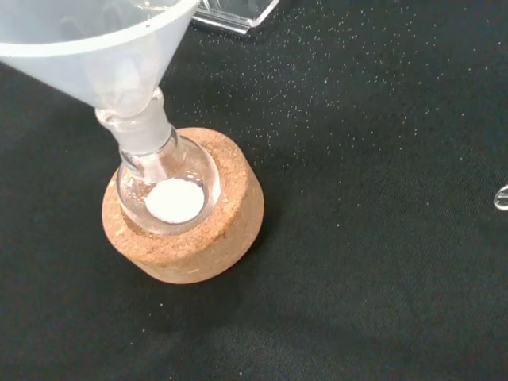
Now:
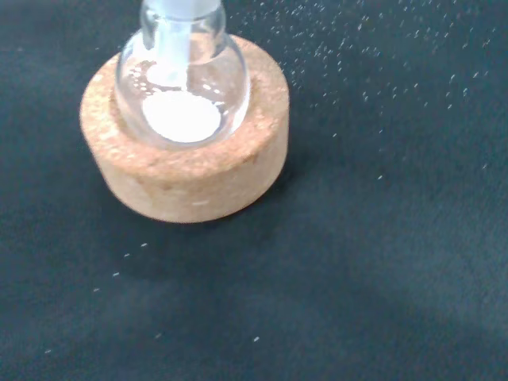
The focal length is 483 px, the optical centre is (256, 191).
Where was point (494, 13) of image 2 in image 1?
[449, 42]
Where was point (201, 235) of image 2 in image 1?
[200, 292]
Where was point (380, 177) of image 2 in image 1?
[338, 225]
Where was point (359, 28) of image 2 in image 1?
[325, 81]
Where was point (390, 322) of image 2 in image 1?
[339, 351]
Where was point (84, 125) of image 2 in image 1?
[104, 224]
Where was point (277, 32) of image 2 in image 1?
[256, 99]
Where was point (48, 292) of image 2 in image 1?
[100, 347]
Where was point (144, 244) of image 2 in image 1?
[161, 304]
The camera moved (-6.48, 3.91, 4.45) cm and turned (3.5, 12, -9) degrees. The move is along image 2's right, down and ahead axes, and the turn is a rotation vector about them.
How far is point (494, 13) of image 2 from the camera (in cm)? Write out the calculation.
In image 1: (449, 42)
Lens distortion: small
Without the rotation = (449, 42) rotated by (-3.5, -12, 9) degrees = (354, 104)
Parallax in x = 354 - 494 = -140 px
Pixels from centre = 354 - 256 = 98 px
Depth = (focal length * move right - pixels from centre * move ahead) / parallax = (483 * (-6.48) - 98 * 4.45) / (-140) = (-3129.84 - 436.1) / (-140) = -3565.94 / (-140) = 25.5 cm
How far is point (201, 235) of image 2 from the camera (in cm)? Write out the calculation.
In image 1: (200, 292)
Lens distortion: small
Without the rotation = (200, 292) rotated by (-3.5, -12, 9) degrees = (73, 310)
Parallax in x = 73 - 201 = -128 px
Pixels from centre = 73 - 256 = -183 px
Depth = (focal length * move right - pixels from centre * move ahead) / parallax = (483 * (-6.48) - (-183) * 4.45) / (-128) = (-3129.84 - (-814.35)) / (-128) = -2315.49 / (-128) = 18.1 cm
